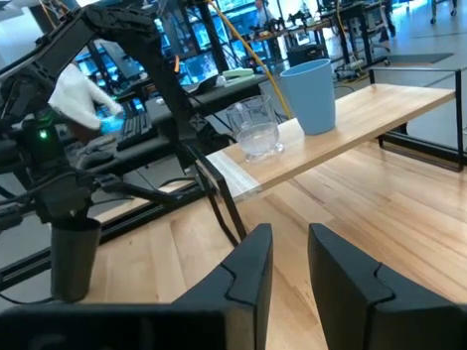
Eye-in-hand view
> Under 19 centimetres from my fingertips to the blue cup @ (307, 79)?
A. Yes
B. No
B
